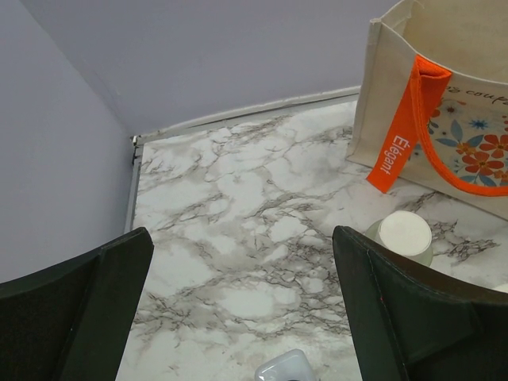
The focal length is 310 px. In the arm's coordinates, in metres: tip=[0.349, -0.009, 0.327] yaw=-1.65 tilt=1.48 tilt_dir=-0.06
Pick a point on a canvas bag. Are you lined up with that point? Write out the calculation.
Canvas bag: at (421, 95)
Going straight down, the gripper lands at: (292, 342)
Gap right in the image ~ 0.166 m
Gap up in the image ~ 0.197 m
Image right, in the arm's axes = (cos(yaw), sin(yaw)) = (cos(-1.65), sin(-1.65)) = (-0.079, -0.997)
Image up, in the arm's axes = (-sin(yaw), cos(yaw)) = (0.997, -0.079)
Move = gap right * image right + gap up * image up = 0.166 * (-0.079, -0.997) + 0.197 * (0.997, -0.079) = (0.183, -0.181) m
Target = tip + move = (0.349, -0.009) + (0.183, -0.181) = (0.532, -0.190) m
Distance to move = sqrt(0.183**2 + (-0.181)**2) = 0.257 m
Lined up (within 0.02 m)? 0.257 >= 0.02, so no
